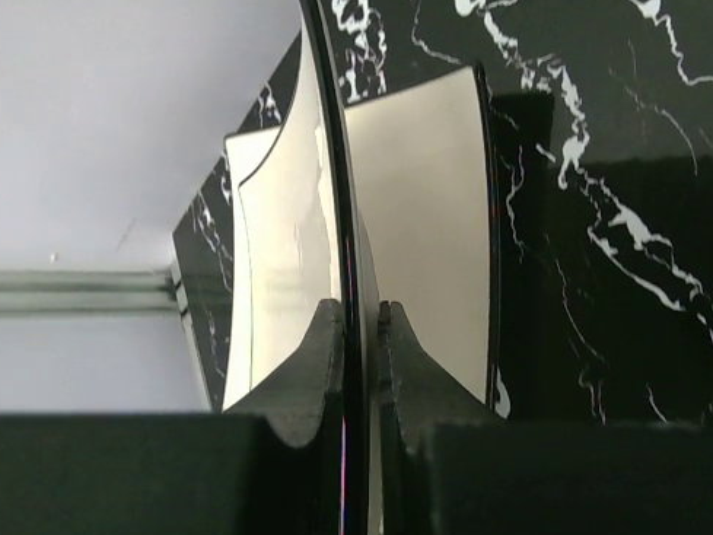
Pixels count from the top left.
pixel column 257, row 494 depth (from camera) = 44 millimeters
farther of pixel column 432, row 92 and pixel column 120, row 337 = pixel column 120, row 337
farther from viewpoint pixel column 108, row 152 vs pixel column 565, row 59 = pixel column 108, row 152
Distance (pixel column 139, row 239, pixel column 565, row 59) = 399 millimeters
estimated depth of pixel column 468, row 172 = 214 millimeters
